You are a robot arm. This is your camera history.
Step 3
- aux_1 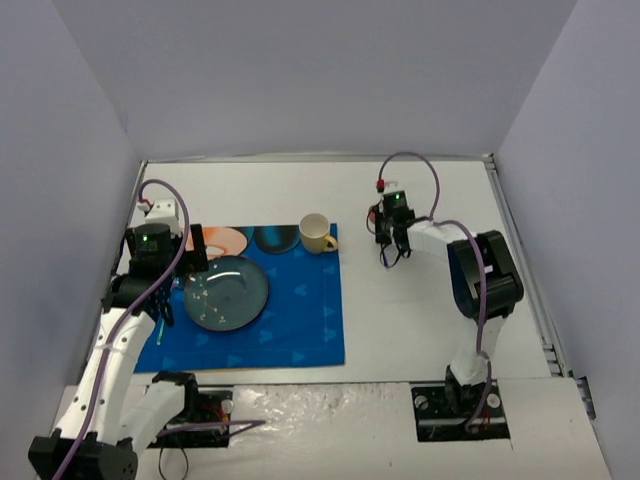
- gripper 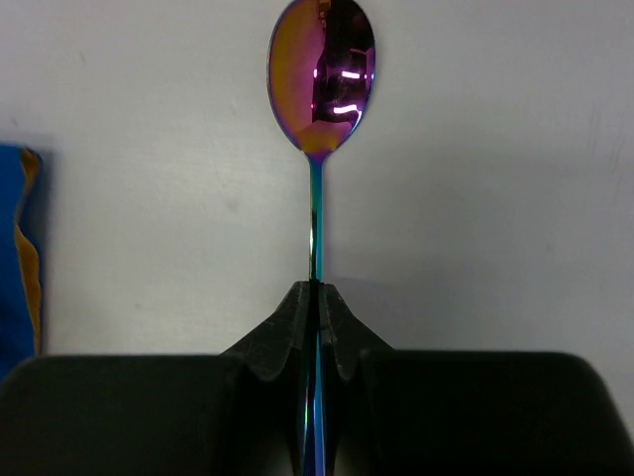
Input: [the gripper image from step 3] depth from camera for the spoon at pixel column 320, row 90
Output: 13.6 centimeters
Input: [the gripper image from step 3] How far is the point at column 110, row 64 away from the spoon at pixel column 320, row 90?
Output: 8.8 centimeters
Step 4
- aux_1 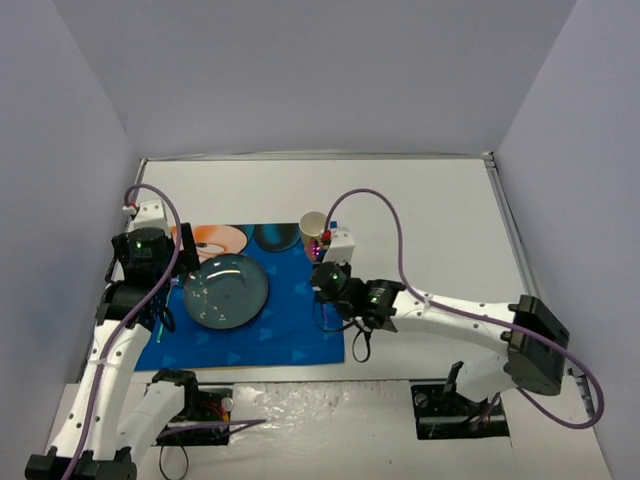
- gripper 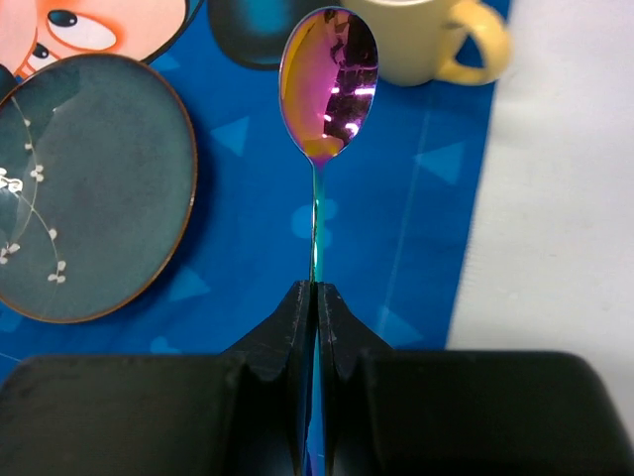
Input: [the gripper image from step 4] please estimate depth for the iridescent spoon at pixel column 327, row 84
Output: 13.2 centimeters
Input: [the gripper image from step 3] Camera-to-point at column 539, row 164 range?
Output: 15.0 centimeters
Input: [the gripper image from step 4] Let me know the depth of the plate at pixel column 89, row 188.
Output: 32.0 centimeters
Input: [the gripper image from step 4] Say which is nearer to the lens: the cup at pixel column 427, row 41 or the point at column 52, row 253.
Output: the cup at pixel column 427, row 41
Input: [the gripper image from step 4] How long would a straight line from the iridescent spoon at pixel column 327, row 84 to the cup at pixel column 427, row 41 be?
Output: 11.6 centimeters
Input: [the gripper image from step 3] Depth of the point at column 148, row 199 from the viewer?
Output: 16.0 centimeters
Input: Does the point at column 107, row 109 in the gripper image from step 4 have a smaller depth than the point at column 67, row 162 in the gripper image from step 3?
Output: no
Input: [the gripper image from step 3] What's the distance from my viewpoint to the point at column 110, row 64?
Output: 15.5 centimeters
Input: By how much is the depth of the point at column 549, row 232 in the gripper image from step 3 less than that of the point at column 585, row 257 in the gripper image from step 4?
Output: 9.0 centimeters
